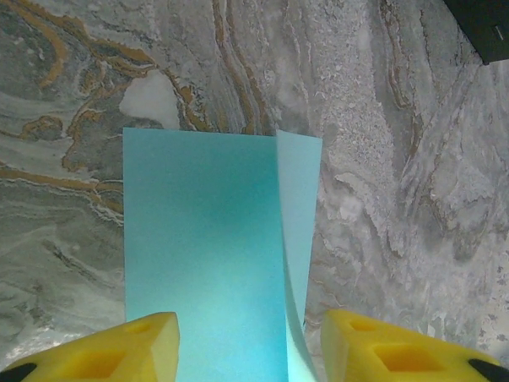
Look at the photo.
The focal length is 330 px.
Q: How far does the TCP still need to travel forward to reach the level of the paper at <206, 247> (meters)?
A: 0.042
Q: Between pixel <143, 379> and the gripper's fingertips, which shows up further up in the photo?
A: the gripper's fingertips
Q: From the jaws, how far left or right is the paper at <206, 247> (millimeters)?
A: left 16
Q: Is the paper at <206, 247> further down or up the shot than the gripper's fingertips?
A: up
